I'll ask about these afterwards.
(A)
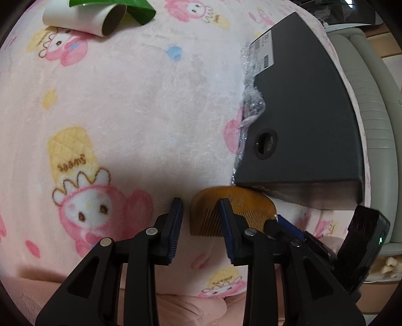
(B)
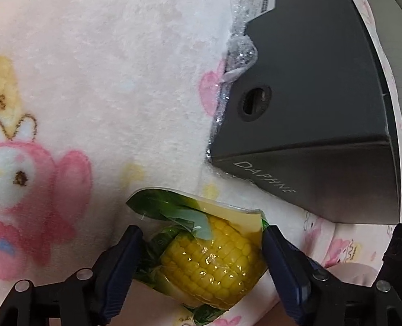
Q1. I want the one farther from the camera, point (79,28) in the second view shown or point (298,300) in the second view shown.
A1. Point (79,28) in the second view shown

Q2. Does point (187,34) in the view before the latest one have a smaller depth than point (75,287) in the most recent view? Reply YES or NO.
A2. NO

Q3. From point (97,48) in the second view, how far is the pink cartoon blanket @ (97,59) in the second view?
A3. About 8mm

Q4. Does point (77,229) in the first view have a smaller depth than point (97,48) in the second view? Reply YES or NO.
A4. YES

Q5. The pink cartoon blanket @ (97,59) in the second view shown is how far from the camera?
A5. About 115mm

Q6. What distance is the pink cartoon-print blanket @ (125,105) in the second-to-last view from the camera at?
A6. About 96mm

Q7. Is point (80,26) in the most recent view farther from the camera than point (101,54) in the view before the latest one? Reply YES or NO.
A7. YES

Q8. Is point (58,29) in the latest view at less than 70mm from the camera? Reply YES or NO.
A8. NO

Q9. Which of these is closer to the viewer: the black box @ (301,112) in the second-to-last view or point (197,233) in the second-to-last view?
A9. The black box @ (301,112) in the second-to-last view

